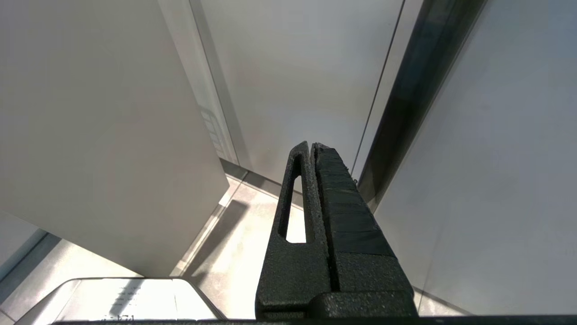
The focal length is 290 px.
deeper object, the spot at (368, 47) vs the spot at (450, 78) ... the spot at (368, 47)
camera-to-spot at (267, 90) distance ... 50.8 centimetres
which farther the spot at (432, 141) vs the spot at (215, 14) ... the spot at (215, 14)
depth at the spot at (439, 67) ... 29.2 centimetres
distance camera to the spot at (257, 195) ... 86.5 centimetres
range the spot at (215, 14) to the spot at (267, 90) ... 14.3 centimetres
